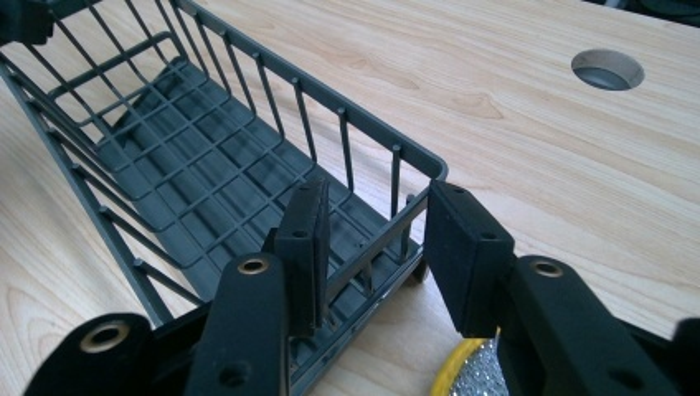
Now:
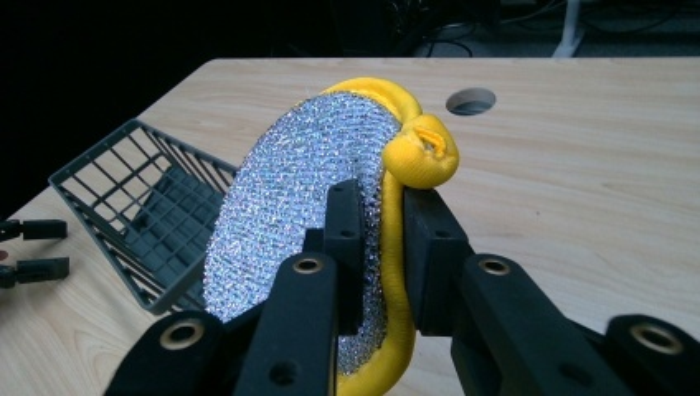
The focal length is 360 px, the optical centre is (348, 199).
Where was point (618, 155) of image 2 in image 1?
out of view
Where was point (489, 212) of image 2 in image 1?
[650, 242]
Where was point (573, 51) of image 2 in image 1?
hidden
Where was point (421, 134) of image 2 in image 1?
moved
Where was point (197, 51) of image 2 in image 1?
out of view
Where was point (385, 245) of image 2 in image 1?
moved
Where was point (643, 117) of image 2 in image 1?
out of view
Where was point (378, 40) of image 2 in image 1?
out of view
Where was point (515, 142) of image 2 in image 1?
[680, 146]
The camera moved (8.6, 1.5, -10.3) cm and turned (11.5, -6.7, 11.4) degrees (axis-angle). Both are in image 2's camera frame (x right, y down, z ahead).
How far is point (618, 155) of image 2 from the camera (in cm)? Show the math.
Same point in image 1: out of view, so can't triangulate
Estimated depth ~ 27.2 cm
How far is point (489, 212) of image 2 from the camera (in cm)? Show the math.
Same point in image 1: (650, 242)
Lens distortion: small
Corrected for the turn = (650, 242) rotated by (-11.5, 6.7, -11.4) degrees = (752, 252)
Disparity in x = 752 - 489 = 263 px
Pixels from centre = 752 - 348 = 404 px
Depth = (focal length * move right - pixels from centre * move ahead) / disparity = (360 * 8.6 - 404 * (-10.3)) / 263 = (3096 - (-4161.2)) / 263 = 7257.2 / 263 = 27.6 cm
